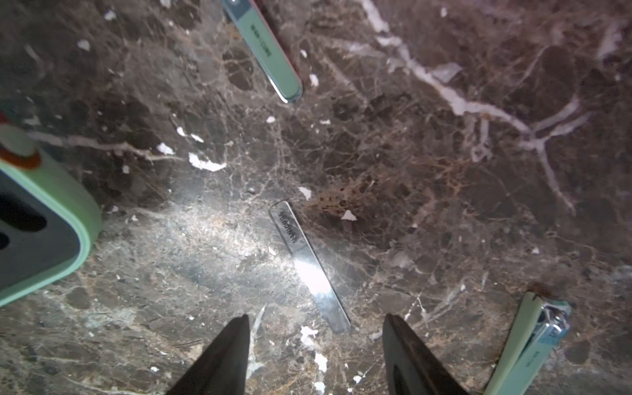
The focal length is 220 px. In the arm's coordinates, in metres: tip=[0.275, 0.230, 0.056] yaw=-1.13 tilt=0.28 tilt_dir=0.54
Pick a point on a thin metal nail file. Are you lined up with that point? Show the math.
Thin metal nail file: pixel (309, 266)
Where the gripper would land: (316, 276)
Error right in the picture ≈ -0.005 m
Error up in the picture ≈ 0.006 m
Picture right, in the arm's axes = (cos(yaw), sin(yaw)) = (cos(-1.13), sin(-1.13)) = (0.427, -0.904)
Picture up, in the arm's axes = (-sin(yaw), cos(yaw)) = (0.904, 0.427)
Move = error right × picture right + error up × picture up = -0.005 × (0.427, -0.904) + 0.006 × (0.904, 0.427) = (0.003, 0.007) m
New position = tip + move = (0.275, 0.230) + (0.003, 0.007) = (0.278, 0.237) m
Distance to move = √(0.003² + 0.007²) = 0.008 m
Lined up (within 0.02 m)? 0.008 < 0.02, so yes
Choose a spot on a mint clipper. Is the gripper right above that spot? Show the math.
Mint clipper: pixel (271, 55)
Where the gripper would land: (316, 276)
Error right in the picture ≈ -0.023 m
Error up in the picture ≈ 0.113 m
Picture right, in the arm's axes = (cos(yaw), sin(yaw)) = (cos(-1.13), sin(-1.13)) = (0.427, -0.904)
Picture up, in the arm's axes = (-sin(yaw), cos(yaw)) = (0.904, 0.427)
Move = error right × picture right + error up × picture up = -0.023 × (0.427, -0.904) + 0.113 × (0.904, 0.427) = (0.092, 0.069) m
New position = tip + move = (0.275, 0.230) + (0.092, 0.069) = (0.367, 0.299) m
Distance to move = √(0.092² + 0.069²) = 0.115 m
Lined up (within 0.02 m)? 0.115 ≥ 0.02, so no
